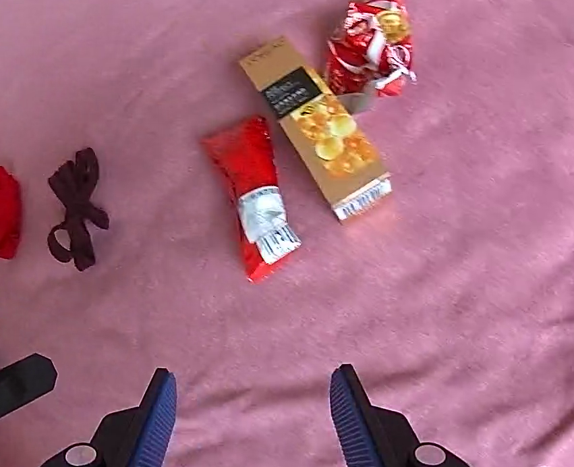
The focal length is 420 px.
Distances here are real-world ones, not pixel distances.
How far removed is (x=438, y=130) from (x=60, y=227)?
288 mm

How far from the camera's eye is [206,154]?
28.9cm

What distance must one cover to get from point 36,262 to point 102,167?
11.9 cm

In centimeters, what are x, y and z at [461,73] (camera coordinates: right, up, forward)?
(11.1, 10.2, 23.3)

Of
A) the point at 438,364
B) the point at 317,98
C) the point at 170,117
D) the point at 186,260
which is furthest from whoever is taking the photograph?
the point at 170,117

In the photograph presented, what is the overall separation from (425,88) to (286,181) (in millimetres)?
108

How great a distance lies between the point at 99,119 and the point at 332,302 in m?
0.272

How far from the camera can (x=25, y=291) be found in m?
0.347

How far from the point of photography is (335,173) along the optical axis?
0.213 m

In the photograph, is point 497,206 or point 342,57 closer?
point 497,206

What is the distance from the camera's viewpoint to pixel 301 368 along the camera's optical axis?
228 mm

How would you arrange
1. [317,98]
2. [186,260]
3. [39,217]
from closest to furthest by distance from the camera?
[317,98], [186,260], [39,217]

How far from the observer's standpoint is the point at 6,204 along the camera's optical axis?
0.358 m

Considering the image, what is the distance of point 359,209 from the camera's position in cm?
22.2

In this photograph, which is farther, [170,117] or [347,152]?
[170,117]

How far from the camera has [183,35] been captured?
0.326 metres

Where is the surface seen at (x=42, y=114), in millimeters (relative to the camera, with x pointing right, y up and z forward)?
(-268, 140, 392)

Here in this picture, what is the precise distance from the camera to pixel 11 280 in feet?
1.186

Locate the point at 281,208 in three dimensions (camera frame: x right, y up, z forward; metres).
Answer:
(-0.003, 0.014, 0.235)

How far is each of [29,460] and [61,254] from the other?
0.713 feet

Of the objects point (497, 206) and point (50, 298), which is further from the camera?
point (50, 298)

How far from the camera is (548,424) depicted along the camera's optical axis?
169mm

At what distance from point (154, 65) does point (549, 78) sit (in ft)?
1.013
